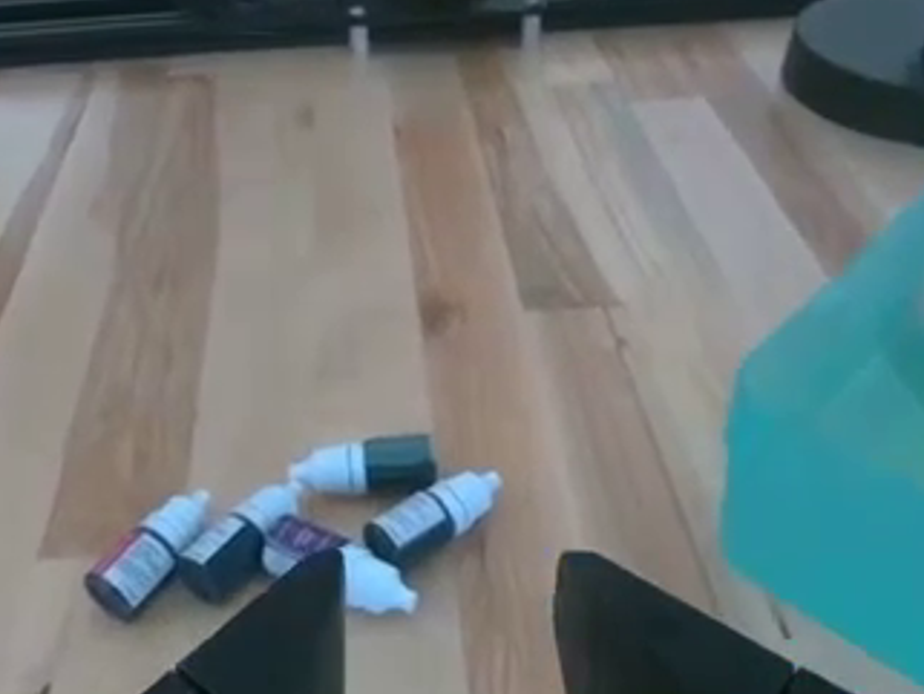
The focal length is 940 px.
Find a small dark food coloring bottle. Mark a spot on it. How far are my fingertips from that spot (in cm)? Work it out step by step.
Where the fingertips would meet: at (452, 585), depth ≈ 10.9 cm
Small dark food coloring bottle: at (223, 560), depth ≈ 27.9 cm
Ahead = object depth - fingertip depth = 27.9 - 10.9 = 17.0 cm
Right of the fingertips ≈ -5.2 cm
Down from the fingertips ≈ 2.2 cm
Distance = sqrt(ahead^2 + right^2 + down^2) = sqrt(17.0^2 + (-5.2)^2 + 2.2^2) = 17.9 cm
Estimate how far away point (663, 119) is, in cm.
50.2
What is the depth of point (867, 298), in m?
0.304
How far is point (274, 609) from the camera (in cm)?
8.9
